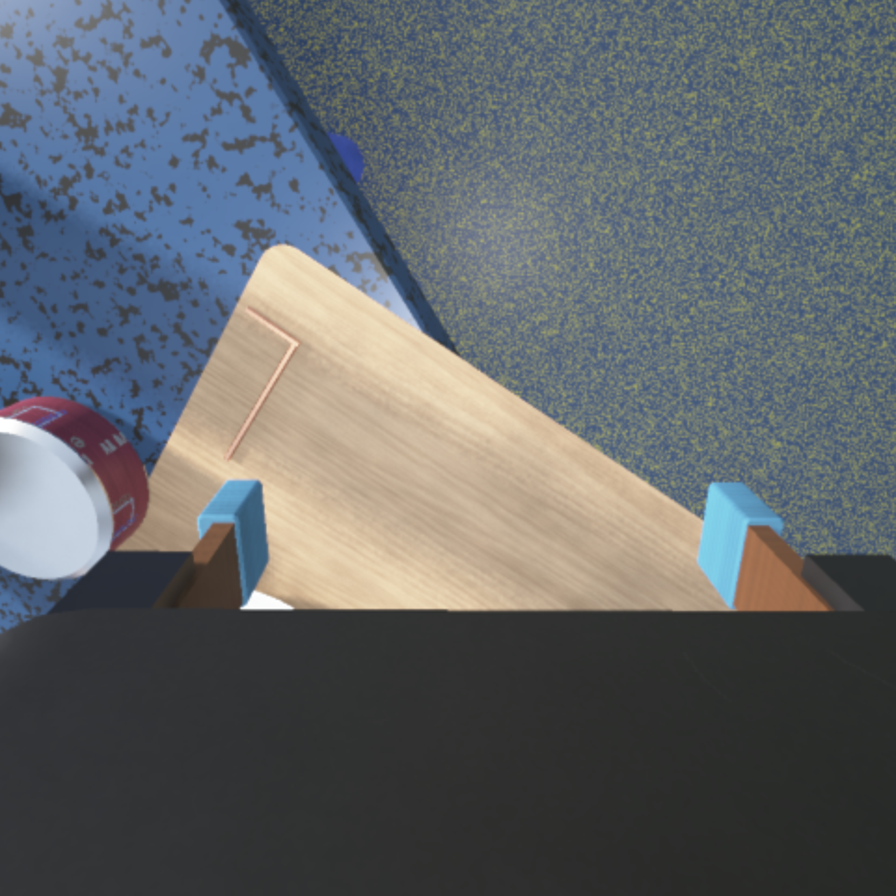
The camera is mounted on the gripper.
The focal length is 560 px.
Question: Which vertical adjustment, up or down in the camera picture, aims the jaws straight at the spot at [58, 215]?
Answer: up

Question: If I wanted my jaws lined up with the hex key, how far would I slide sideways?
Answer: left by 8.7 cm

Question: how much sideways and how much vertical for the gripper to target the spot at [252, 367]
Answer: left by 9.6 cm, up by 0.0 cm

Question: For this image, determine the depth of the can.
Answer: 24.9 cm

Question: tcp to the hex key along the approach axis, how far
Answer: 12.7 cm

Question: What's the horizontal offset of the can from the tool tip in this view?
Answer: left by 18.5 cm

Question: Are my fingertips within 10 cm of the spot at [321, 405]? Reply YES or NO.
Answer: NO

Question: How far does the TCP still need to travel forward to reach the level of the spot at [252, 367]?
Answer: 13.1 cm

